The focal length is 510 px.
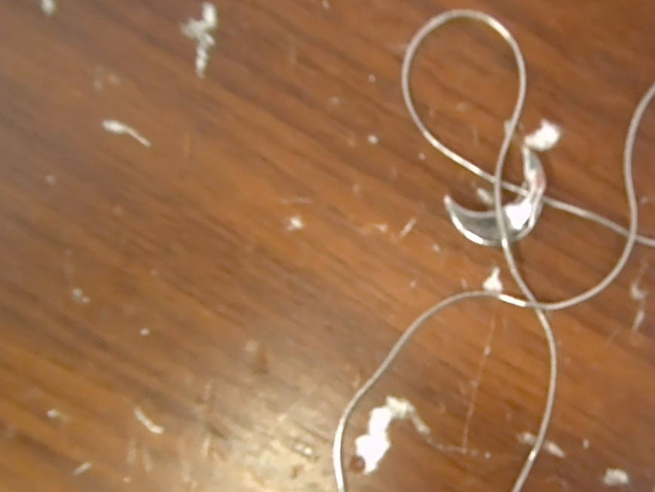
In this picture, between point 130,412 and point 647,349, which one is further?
point 130,412

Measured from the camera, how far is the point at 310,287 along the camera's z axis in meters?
0.094

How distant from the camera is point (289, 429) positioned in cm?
9.4

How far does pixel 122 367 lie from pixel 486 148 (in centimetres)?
7.4

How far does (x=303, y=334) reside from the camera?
94mm

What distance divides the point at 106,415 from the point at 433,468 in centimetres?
6.0

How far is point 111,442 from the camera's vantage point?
0.101 meters

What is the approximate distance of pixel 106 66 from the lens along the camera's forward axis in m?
0.103

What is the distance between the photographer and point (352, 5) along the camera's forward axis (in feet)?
0.309

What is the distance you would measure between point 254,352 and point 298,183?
0.029 meters

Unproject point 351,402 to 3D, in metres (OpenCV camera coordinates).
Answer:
(0.005, 0.027, 0.091)

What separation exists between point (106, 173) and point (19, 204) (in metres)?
0.016

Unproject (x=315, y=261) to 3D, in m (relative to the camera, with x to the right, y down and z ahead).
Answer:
(-0.001, 0.003, 0.094)

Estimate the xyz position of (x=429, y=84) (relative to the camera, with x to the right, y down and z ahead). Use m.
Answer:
(0.018, -0.026, 0.091)

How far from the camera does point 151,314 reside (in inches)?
3.95

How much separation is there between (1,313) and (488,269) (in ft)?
0.283

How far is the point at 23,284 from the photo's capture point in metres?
0.106

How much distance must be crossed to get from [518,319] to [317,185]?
42 mm

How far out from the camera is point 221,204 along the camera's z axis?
0.322 ft

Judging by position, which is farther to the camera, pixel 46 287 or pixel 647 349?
pixel 46 287
